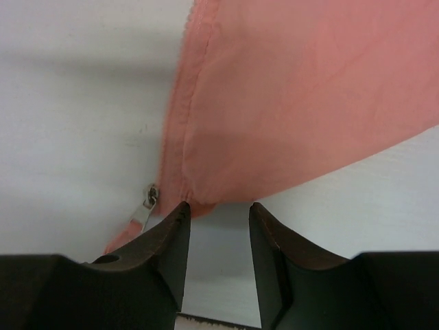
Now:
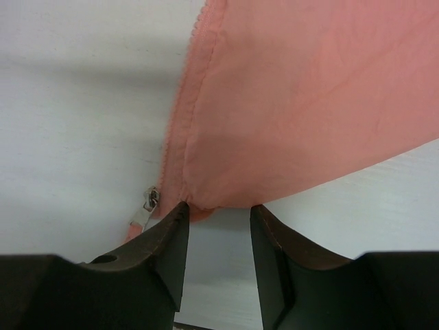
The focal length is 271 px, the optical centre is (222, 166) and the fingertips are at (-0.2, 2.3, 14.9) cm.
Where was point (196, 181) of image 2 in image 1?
[195, 177]
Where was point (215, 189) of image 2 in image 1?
[214, 184]
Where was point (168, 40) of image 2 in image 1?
[160, 32]
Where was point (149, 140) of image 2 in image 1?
[146, 136]
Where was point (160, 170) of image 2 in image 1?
[158, 167]
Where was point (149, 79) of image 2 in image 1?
[143, 72]
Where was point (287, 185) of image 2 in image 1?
[286, 178]
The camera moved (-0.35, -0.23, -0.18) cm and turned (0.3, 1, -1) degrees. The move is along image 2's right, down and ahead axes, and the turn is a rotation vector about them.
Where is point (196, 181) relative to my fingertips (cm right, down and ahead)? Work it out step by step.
In image 1: (195, 177)
Lens distortion: small
Without the rotation = (195, 177) rotated by (-0.3, -1, 1) degrees = (190, 178)
Shift in x = 190 - 196 = -6 px, too small to triangulate
Depth ~ 14.7 cm
Right of the camera = (x - centre x) * depth / focal length = (196 - 222) * 14.7 / 271 = -1.4 cm
Down from the camera = (y - centre y) * depth / focal length = (181 - 166) * 14.7 / 271 = 0.8 cm
From the fingertips = (right, down, depth) - fingertips = (-1.4, 0.8, 14.7) - (-0.2, 2.3, 14.9) = (-1.2, -1.5, -0.2) cm
Between the fingers? maybe
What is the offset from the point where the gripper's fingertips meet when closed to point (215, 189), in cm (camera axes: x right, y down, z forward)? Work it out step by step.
In image 1: (214, 184)
Lens distortion: small
Without the rotation = (214, 184) rotated by (-0.3, -1, 1) degrees = (209, 185)
Shift in x = 209 - 215 = -6 px, too small to triangulate
Depth ~ 14.7 cm
Right of the camera = (x - centre x) * depth / focal length = (215 - 222) * 14.7 / 271 = -0.4 cm
Down from the camera = (y - centre y) * depth / focal length = (189 - 166) * 14.7 / 271 = 1.2 cm
From the fingertips = (right, down, depth) - fingertips = (-0.4, 1.2, 14.7) - (-0.2, 2.3, 14.9) = (-0.2, -1.1, -0.2) cm
Between the fingers? maybe
